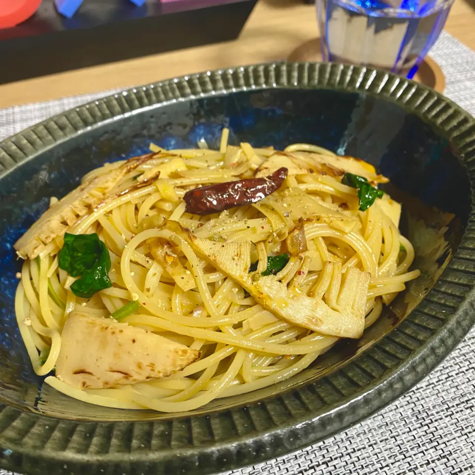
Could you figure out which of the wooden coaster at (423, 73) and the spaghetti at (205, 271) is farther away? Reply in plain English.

Of the wooden coaster at (423, 73) and the spaghetti at (205, 271), the more distant from the viewpoint is the wooden coaster.

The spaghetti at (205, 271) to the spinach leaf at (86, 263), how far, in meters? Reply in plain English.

Taking depth into account, the spaghetti at (205, 271) and the spinach leaf at (86, 263) are 0.05 m apart.

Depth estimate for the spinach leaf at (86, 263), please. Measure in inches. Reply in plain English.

The z-distance from the camera to the spinach leaf at (86, 263) is 10 in.

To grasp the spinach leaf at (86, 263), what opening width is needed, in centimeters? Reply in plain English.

The breadth of the spinach leaf at (86, 263) is about 2 cm.

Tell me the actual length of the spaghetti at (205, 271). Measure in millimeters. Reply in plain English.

The longest measurement of the spaghetti at (205, 271) is around 164 mm.

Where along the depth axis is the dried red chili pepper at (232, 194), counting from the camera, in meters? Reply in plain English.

The dried red chili pepper at (232, 194) is at a depth of 0.27 m.

